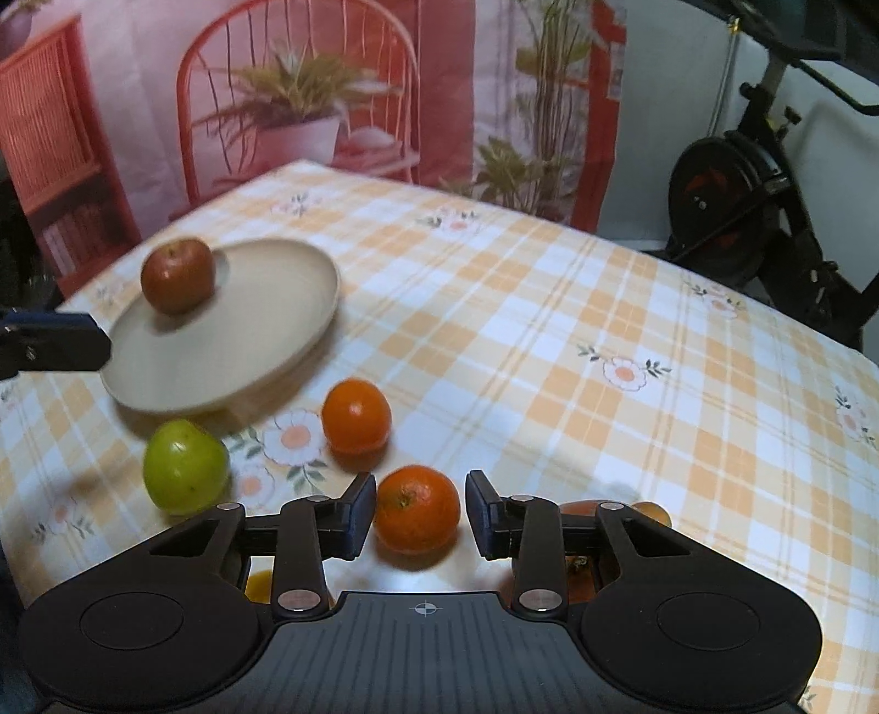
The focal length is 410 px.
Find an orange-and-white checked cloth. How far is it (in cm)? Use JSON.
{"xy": [548, 358], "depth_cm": 26.1}
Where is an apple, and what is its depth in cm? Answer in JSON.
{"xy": [178, 271], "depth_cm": 26.9}
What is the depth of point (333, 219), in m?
0.412
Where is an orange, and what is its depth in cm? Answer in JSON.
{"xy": [416, 502], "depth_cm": 16.3}
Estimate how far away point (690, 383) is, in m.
0.241
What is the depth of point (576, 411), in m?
0.231
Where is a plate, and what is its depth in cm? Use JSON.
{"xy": [273, 303], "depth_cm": 30.1}
